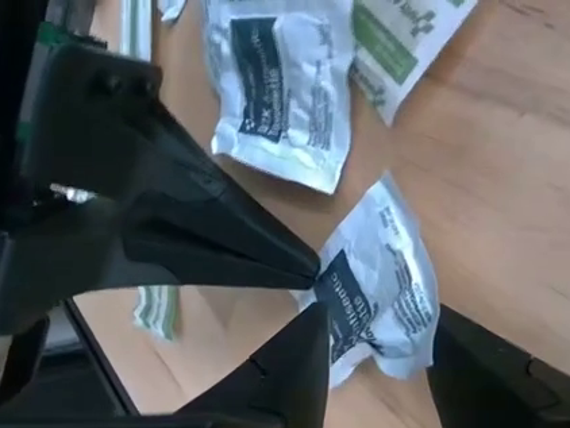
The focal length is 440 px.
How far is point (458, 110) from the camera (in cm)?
9.7
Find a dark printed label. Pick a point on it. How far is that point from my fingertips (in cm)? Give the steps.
Where the fingertips would meet: pixel (382, 317), depth ≈ 10.9 cm
Dark printed label: pixel (345, 300), depth ≈ 12.2 cm
Forward = object depth - fingertip depth = 12.2 - 10.9 = 1.3 cm
Right of the fingertips ≈ -0.9 cm
Down from the fingertips ≈ -0.2 cm
Straight-line distance = √(forward² + right² + down²) = √(1.3² + (-0.9)² + (-0.2)²) = 1.6 cm
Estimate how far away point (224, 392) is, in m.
0.063
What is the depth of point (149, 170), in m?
0.115
